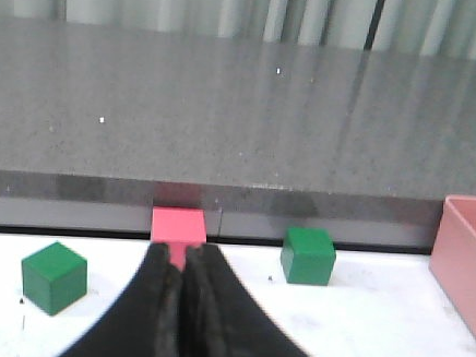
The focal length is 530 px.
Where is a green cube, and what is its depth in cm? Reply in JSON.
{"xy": [54, 272], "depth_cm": 53.2}
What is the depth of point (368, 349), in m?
0.552
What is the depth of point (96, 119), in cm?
73.8
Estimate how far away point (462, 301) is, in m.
0.600
